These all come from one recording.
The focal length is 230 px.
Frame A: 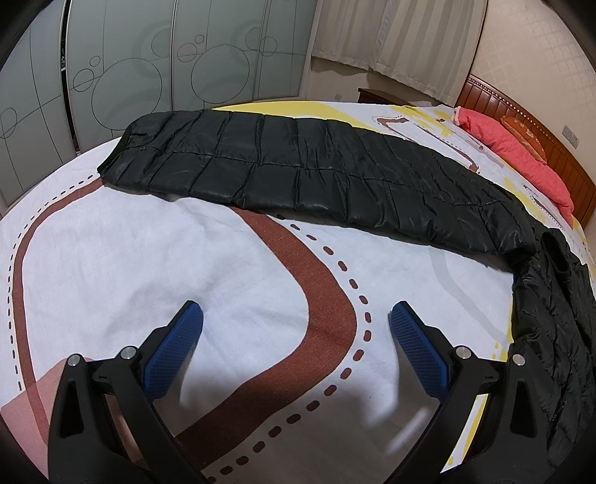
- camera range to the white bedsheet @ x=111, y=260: 10.2 centimeters.
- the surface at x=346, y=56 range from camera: 138.2 centimeters.
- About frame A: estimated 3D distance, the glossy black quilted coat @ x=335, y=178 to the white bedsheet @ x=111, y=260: 16.3 centimeters.
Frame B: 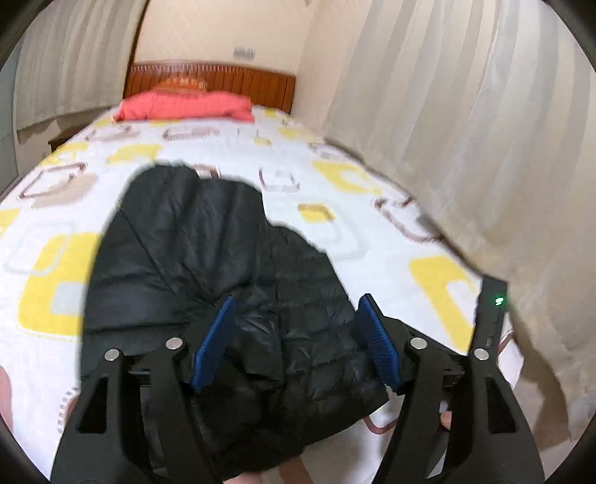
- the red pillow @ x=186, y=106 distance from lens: 101.0 centimeters.
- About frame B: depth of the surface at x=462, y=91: 41.5 centimeters.
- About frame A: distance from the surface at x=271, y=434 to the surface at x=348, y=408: 3.4 centimeters.
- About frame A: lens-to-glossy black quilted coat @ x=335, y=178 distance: 16.7 centimeters.
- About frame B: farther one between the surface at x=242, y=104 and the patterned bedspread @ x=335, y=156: The surface at x=242, y=104.
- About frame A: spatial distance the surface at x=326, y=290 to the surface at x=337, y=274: 1.2 centimeters.
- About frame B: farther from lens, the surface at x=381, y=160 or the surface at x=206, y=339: The surface at x=381, y=160.
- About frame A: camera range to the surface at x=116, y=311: 8.5 centimeters.
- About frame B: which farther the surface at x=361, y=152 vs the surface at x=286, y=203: The surface at x=361, y=152.
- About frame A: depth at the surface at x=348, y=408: 7.8 centimeters.
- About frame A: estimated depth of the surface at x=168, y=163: 15.1 centimeters.
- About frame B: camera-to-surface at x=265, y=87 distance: 147.4 centimeters.
